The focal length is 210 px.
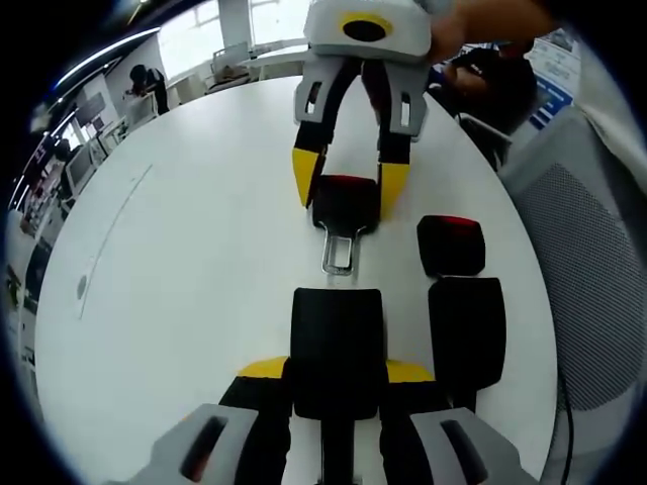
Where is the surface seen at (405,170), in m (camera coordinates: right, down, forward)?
(0.054, -0.065, 0.143)

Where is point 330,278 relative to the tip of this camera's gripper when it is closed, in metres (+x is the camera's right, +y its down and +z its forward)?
(-0.006, -0.044, 0.038)

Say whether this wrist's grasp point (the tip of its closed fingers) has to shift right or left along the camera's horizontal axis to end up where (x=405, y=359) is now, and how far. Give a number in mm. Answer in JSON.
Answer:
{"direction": "right", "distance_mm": 44}

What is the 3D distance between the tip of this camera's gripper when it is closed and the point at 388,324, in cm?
4.2

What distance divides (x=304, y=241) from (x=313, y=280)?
34 millimetres

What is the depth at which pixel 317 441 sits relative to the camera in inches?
3.88

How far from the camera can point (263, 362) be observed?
0.314 ft

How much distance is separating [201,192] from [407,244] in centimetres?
22.2

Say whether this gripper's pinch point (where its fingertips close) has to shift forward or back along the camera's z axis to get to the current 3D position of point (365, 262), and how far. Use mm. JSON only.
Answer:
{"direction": "forward", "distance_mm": 44}

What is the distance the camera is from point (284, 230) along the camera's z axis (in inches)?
6.83

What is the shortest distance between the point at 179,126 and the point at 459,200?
558 millimetres

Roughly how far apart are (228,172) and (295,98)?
129mm

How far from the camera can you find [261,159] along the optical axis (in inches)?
8.84

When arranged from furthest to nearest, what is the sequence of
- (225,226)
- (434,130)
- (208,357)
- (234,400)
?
(434,130) > (225,226) > (208,357) > (234,400)

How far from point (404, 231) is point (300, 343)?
12.3 centimetres

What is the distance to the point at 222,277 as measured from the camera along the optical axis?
0.503ft

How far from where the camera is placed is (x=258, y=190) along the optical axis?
0.198 metres

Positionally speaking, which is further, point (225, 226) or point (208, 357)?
point (225, 226)

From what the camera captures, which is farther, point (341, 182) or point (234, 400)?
point (341, 182)

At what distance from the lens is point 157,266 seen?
15.7 cm

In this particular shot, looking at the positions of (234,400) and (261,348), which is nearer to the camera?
(234,400)

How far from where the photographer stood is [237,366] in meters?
0.122

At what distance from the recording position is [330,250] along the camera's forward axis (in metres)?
0.162

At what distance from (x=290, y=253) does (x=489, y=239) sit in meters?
0.188

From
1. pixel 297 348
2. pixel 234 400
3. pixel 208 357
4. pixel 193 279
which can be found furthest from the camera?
pixel 193 279

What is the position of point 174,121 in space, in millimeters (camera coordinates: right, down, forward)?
(-414, -356, 354)

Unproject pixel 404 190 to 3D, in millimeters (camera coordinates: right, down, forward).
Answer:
(71, -68, 197)
